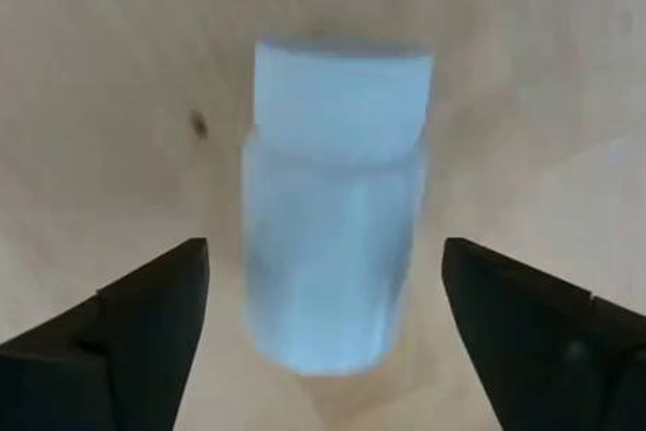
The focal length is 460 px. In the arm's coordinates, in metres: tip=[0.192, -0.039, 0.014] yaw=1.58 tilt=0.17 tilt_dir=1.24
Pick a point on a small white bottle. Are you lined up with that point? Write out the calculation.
Small white bottle: pixel (335, 219)
Spot straight below the gripper: (324, 255)
Offset right in the image ≈ -0.001 m
Offset up in the image ≈ 0.014 m
Image right, in the arm's axes = (cos(yaw), sin(yaw)) = (cos(1.58), sin(1.58)) = (-0.009, 1.000)
Image up, in the arm's axes = (-sin(yaw), cos(yaw)) = (-1.000, -0.009)
Move = offset right · image right + offset up · image up = -0.001 · (-0.009, 1.000) + 0.014 · (-1.000, -0.009) = (-0.014, -0.001) m
Target = tip + move = (0.192, -0.039) + (-0.014, -0.001) = (0.178, -0.040) m
Length of the move = √((-0.014)² + (-0.001)²) = 0.014 m
Lined up (within 0.02 m)? 0.014 < 0.02, so yes
